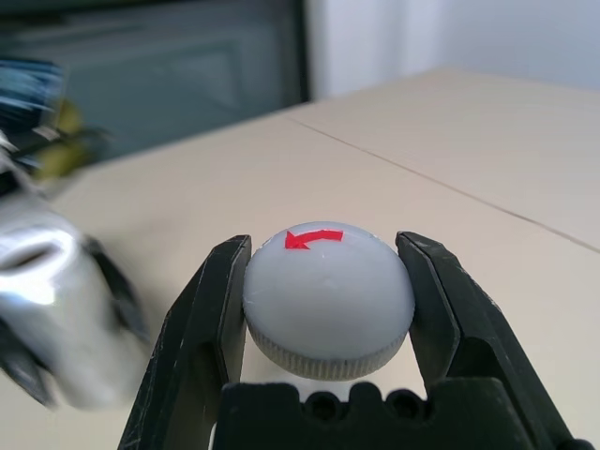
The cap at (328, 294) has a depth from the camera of 0.102 m.
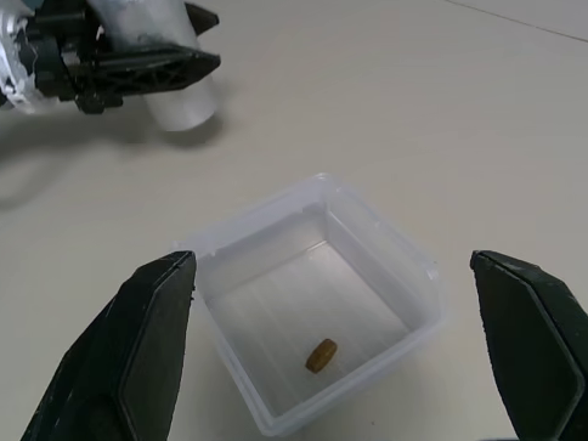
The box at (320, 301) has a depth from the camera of 0.267 m.
